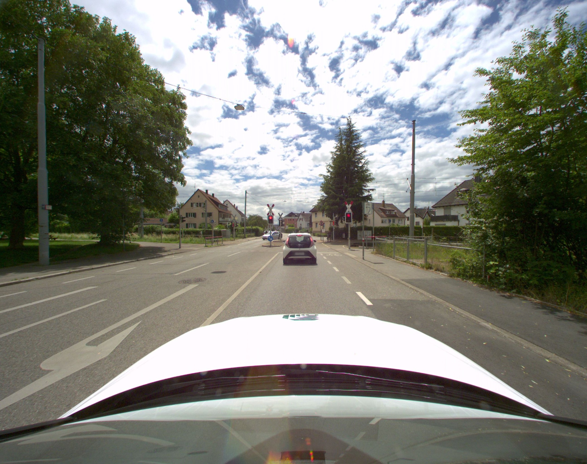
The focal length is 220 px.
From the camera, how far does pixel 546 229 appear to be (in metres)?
5.62

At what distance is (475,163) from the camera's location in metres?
5.77

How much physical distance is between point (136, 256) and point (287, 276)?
1158cm

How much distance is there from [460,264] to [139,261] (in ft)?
49.5

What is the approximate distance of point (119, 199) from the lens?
1372 cm

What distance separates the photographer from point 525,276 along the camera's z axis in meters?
4.88

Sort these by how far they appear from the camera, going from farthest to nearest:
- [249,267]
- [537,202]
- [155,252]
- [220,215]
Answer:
[220,215] > [155,252] > [249,267] > [537,202]

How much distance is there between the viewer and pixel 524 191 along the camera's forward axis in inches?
186

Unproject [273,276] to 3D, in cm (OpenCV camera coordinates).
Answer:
(-79, 151, 728)

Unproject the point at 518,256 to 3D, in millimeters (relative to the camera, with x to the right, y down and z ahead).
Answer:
(5248, 597, 5221)

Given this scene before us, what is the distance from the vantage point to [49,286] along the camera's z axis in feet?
22.0

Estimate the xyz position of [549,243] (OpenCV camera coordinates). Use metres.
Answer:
(5.85, 0.29, 5.11)

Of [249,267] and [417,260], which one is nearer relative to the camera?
[249,267]

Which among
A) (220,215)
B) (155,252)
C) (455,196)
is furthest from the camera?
(220,215)

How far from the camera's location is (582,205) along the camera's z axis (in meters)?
4.79

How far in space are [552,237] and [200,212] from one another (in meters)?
63.6

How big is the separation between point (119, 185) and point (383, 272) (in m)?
14.3

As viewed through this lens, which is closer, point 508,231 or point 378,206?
point 508,231

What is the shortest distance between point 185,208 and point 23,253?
49.7 meters

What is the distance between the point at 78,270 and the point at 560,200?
52.3ft

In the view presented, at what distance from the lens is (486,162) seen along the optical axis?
578 centimetres

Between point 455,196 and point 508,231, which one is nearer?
point 508,231

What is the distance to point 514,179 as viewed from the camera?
5741 millimetres
